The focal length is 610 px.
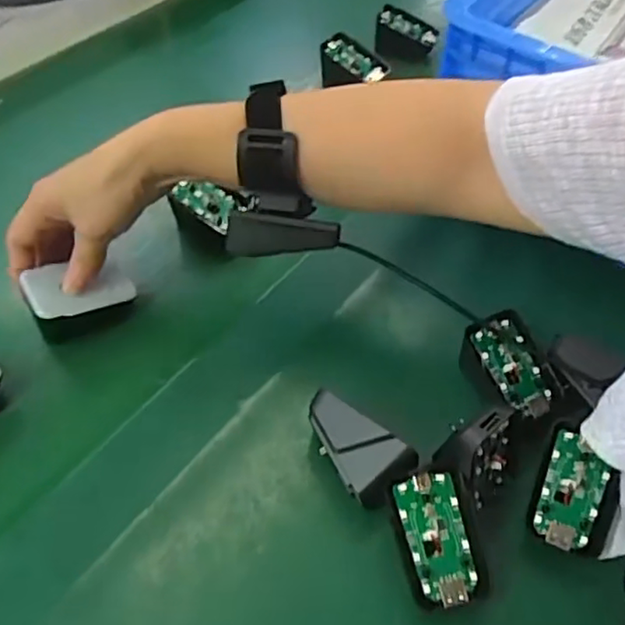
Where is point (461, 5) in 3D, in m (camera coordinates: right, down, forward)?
(0.105, -0.215, 0.427)

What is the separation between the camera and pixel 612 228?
0.939ft

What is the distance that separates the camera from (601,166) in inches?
10.52

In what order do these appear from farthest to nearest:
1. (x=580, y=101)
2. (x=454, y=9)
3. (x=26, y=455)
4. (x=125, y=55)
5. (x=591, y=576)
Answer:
(x=125, y=55)
(x=454, y=9)
(x=26, y=455)
(x=591, y=576)
(x=580, y=101)

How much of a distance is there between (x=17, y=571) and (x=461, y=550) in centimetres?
23.4

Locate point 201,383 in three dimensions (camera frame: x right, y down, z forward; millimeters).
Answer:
(-76, 48, 419)

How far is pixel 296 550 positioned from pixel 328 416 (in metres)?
0.078

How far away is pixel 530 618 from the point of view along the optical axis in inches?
12.84

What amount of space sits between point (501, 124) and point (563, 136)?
1.44 inches

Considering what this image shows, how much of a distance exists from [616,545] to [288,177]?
0.278 metres

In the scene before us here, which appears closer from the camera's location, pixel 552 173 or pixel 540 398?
pixel 552 173

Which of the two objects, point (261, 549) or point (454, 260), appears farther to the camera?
point (454, 260)

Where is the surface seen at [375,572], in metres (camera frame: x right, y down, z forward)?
(0.035, 0.146, 0.344)

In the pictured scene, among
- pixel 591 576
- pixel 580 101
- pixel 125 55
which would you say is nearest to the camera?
pixel 580 101

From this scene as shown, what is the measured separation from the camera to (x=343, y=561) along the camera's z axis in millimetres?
346

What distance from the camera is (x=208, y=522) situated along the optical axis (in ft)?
1.142

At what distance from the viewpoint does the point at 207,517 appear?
0.349m

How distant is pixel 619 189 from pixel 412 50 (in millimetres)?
438

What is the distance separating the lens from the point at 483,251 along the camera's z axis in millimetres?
428

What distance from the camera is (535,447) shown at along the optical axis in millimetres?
363

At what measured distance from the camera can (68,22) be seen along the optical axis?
0.699 meters

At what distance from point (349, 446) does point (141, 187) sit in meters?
0.195
